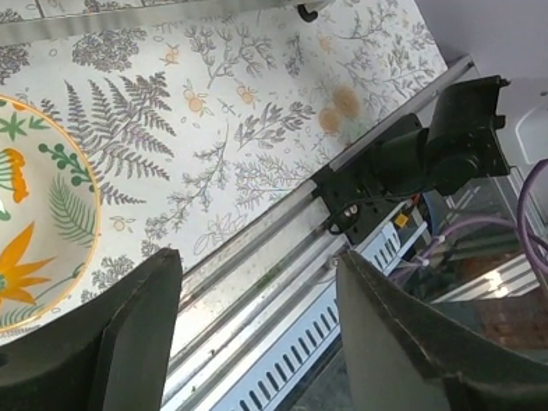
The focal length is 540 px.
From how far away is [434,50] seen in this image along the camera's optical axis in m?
0.719

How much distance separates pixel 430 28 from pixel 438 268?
36.9 centimetres

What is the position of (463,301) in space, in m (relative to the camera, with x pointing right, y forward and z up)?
(0.226, 0.650, -0.114)

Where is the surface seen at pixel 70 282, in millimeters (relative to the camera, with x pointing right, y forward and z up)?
(-108, 286, -40)

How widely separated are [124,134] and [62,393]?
353mm

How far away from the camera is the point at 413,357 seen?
7.8 cm

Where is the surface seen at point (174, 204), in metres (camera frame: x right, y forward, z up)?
(-0.076, 0.414, 0.001)

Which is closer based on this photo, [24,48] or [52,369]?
[52,369]

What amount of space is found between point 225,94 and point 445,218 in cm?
32.9

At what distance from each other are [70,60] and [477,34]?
1.921ft

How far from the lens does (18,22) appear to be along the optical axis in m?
0.292

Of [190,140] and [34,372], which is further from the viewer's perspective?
[190,140]

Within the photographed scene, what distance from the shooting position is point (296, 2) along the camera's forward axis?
491 mm

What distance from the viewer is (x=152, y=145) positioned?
413 millimetres

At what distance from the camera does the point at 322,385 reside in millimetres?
468

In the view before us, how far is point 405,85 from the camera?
25.77 inches

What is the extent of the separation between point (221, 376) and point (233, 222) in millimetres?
121

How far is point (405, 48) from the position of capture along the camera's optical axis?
0.673 metres

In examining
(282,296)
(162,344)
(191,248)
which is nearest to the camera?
(162,344)

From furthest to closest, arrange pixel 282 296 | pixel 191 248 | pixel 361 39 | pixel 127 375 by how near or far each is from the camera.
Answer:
pixel 361 39, pixel 282 296, pixel 191 248, pixel 127 375

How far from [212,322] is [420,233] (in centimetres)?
29.7

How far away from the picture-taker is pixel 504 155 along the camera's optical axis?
0.454 meters
